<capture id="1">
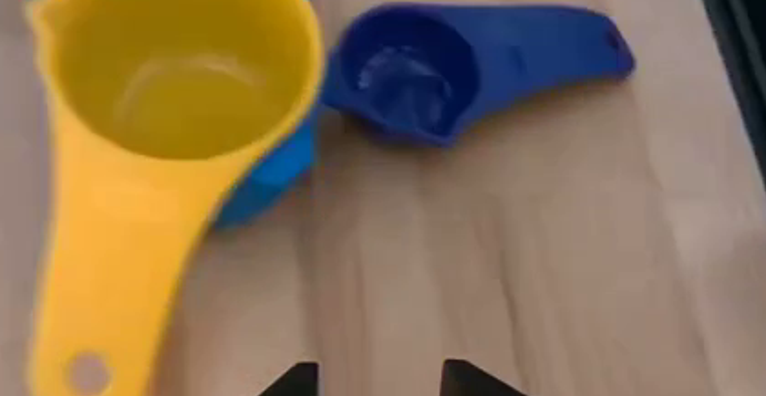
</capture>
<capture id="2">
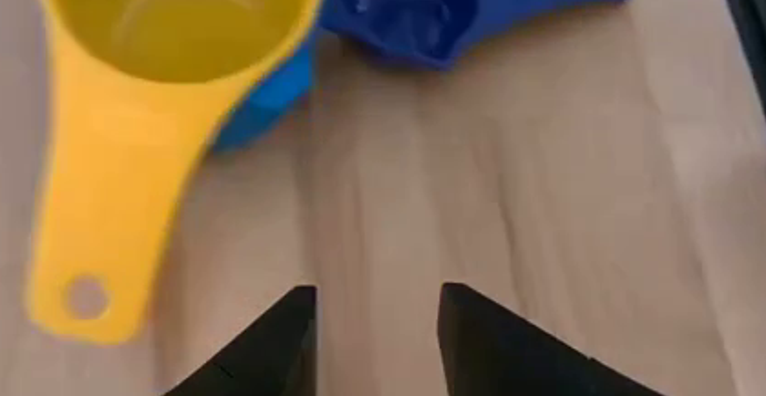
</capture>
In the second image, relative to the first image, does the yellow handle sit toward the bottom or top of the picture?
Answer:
top
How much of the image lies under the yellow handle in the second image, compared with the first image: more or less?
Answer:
more
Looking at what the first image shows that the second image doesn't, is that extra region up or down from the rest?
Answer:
up
